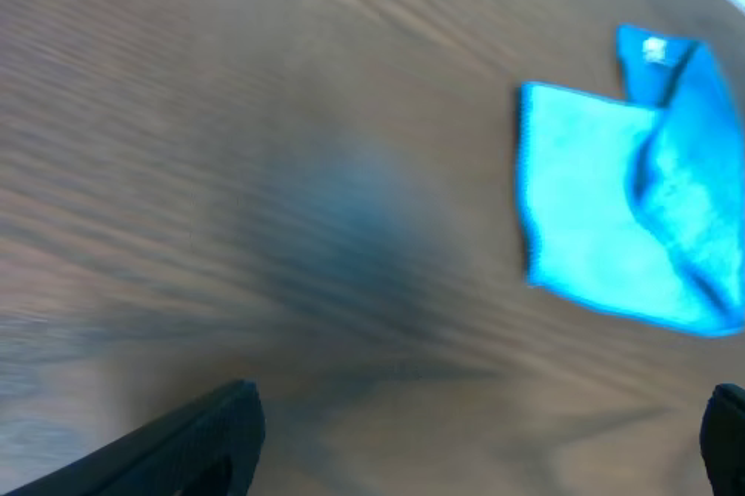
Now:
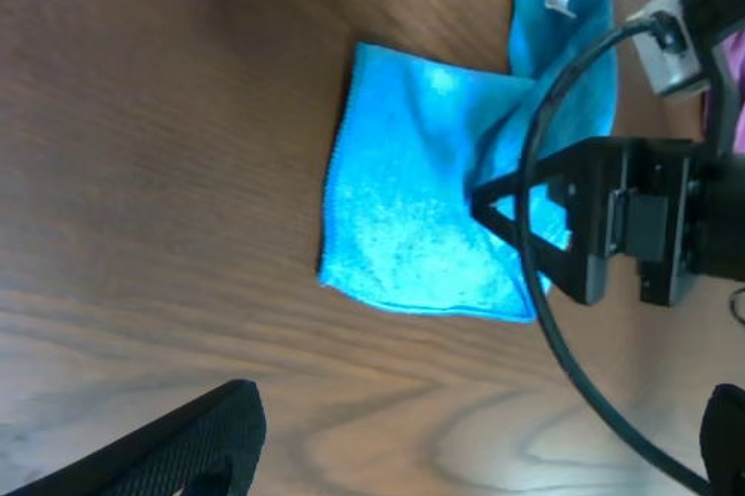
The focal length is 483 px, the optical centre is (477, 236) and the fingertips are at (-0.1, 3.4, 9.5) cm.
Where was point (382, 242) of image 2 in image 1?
[576, 245]
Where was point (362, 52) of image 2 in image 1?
[526, 87]
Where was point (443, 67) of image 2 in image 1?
[589, 98]
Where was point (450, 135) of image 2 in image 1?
[608, 152]
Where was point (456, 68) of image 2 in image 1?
[599, 99]
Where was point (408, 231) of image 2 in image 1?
[595, 236]
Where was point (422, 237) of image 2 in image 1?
[609, 242]
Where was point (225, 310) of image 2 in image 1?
[457, 306]
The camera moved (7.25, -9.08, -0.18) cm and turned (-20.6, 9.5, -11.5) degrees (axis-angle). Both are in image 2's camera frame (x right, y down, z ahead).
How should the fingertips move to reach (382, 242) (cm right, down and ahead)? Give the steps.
Same point in image 1: (576, 245)
Lens distortion: small
Corrected for the turn = (576, 245) rotated by (20.6, -9.5, 11.5) degrees = (511, 80)
Parallax in y = 80 - 242 = -162 px
Pixels from centre = 80 - 236 = -156 px
Depth = (focal length · move down - pixels from centre · move ahead) / parallax = (483 · (-9.08) - (-156) · (-0.18)) / (-162) = (-4385.64 - 28.08) / (-162) = -4413.72 / (-162) = 27.2 cm
Right of the camera = (x - centre x) · depth / focal length = (382 - 477) · 27.2 / 483 = -5.3 cm
Down from the camera = (y - centre y) · depth / focal length = (242 - 236) · 27.2 / 483 = 0.3 cm
Offset = (right, down, depth) - fingertips = (-5.3, 0.3, 27.2) - (-0.1, 3.4, 9.5) = (-5.2, -3.1, 17.7) cm
Between the fingers? no
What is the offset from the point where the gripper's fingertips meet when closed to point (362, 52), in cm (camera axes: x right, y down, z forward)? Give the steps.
Same point in image 1: (526, 87)
Lens distortion: small
Corrected for the turn = (526, 87) rotated by (20.6, -9.5, 11.5) degrees = (501, -126)
Parallax in y = -126 - 52 = -178 px
Pixels from centre = -126 - 236 = -362 px
Depth = (focal length · move down - pixels from centre · move ahead) / parallax = (483 · (-9.08) - (-362) · (-0.18)) / (-178) = (-4385.64 - 65.16) / (-178) = -4450.8 / (-178) = 25.0 cm
Right of the camera = (x - centre x) · depth / focal length = (362 - 477) · 25.0 / 483 = -6.0 cm
Down from the camera = (y - centre y) · depth / focal length = (52 - 236) · 25.0 / 483 = -9.5 cm
Offset = (right, down, depth) - fingertips = (-6.0, -9.5, 25.0) - (-0.1, 3.4, 9.5) = (-5.9, -12.9, 15.5) cm
Between the fingers? no
